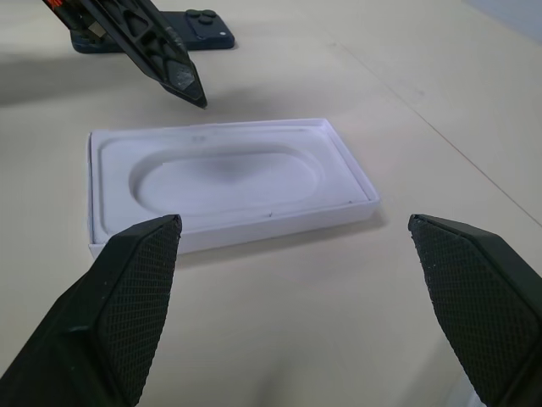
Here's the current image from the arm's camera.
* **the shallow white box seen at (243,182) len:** 0.179 metres
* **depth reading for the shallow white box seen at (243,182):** 0.223 metres
